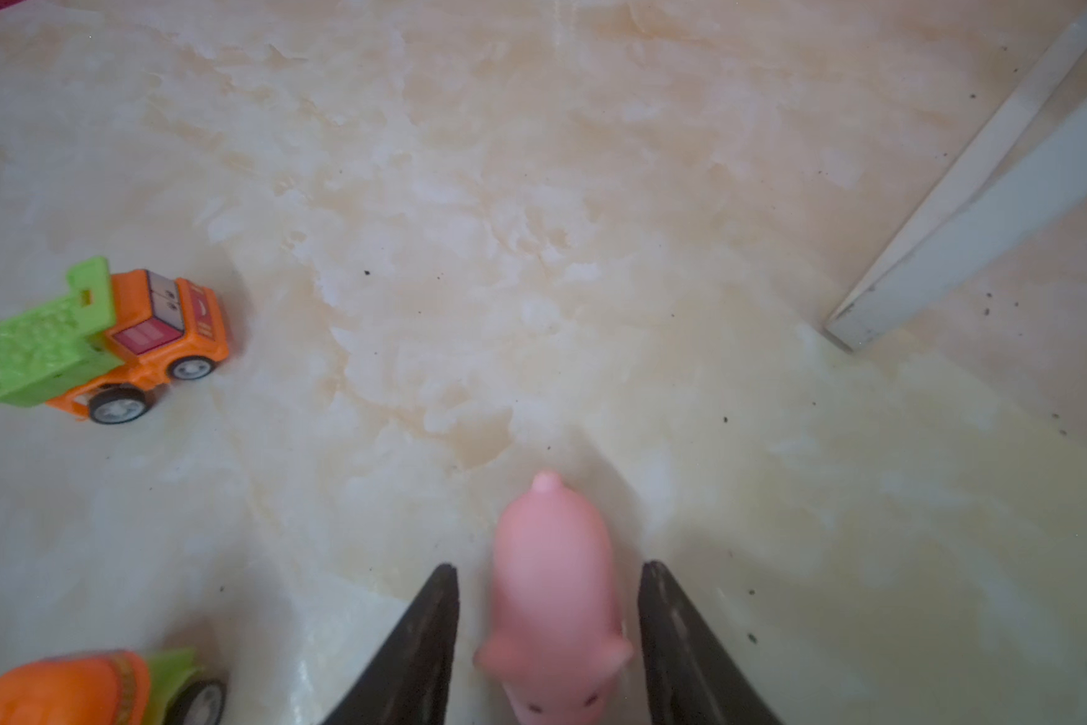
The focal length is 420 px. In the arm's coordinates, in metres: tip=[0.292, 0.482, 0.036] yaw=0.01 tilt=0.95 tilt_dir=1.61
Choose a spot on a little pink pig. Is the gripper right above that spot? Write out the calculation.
Little pink pig: at (551, 636)
Where the gripper would land: (542, 583)
Gap right in the picture ≈ 0.002 m
Gap up in the picture ≈ -0.009 m
Picture right, in the arm's axes = (cos(yaw), sin(yaw)) = (cos(0.01), sin(0.01)) = (1.000, 0.010)
Picture up, in the arm's axes = (-sin(yaw), cos(yaw)) = (-0.010, 1.000)
Move = gap right × picture right + gap up × picture up = 0.002 × (1.000, 0.010) + (-0.009) × (-0.010, 1.000) = (0.002, -0.009) m
Goal = tip + move = (0.292, 0.482) + (0.002, -0.009) = (0.294, 0.473) m
Length of the move = √(0.002² + (-0.009)²) = 0.009 m
Lined up (within 0.02 m)? 0.009 < 0.02, so yes
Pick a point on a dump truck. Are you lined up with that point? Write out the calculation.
Dump truck: at (100, 340)
Where the gripper would land: (542, 583)
Gap right in the picture ≈ -0.121 m
Gap up in the picture ≈ 0.055 m
Picture right, in the arm's axes = (cos(yaw), sin(yaw)) = (cos(0.01), sin(0.01)) = (1.000, 0.010)
Picture up, in the arm's axes = (-sin(yaw), cos(yaw)) = (-0.010, 1.000)
Move = gap right × picture right + gap up × picture up = -0.121 × (1.000, 0.010) + 0.055 × (-0.010, 1.000) = (-0.122, 0.054) m
Goal = tip + move = (0.292, 0.482) + (-0.122, 0.054) = (0.170, 0.536) m
Length of the move = √((-0.122)² + 0.054²) = 0.133 m
Lined up (within 0.02 m)? 0.133 ≥ 0.02, so no
